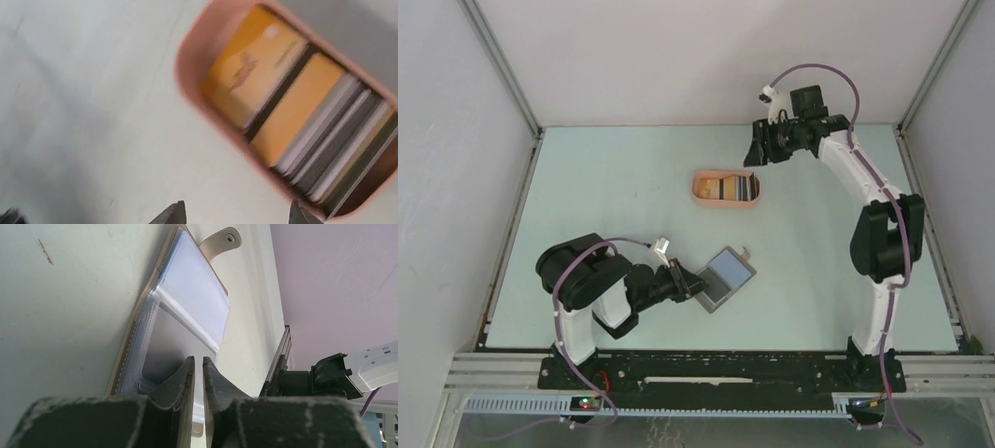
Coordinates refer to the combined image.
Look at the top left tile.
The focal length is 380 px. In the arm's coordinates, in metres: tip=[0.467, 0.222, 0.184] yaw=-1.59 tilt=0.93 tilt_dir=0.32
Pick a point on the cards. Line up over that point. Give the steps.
Cards: pixel (295, 101)
Going straight down, the gripper lands at: (315, 184)
Gap right in the image ~ -0.017 m
Gap up in the image ~ 0.062 m
Image right, in the arm's axes = (cos(yaw), sin(yaw)) = (cos(-1.59), sin(-1.59)) = (-0.019, -1.000)
Image up, in the arm's axes = (-sin(yaw), cos(yaw)) = (1.000, -0.019)
Move = gap right * image right + gap up * image up = -0.017 * (-0.019, -1.000) + 0.062 * (1.000, -0.019) = (0.062, 0.016) m
Target = tip + move = (0.467, 0.222) + (0.062, 0.016) = (0.529, 0.238) m
Distance to move = sqrt(0.062**2 + 0.016**2) = 0.064 m
Already lined up (within 0.02 m)? 0.064 >= 0.02, so no
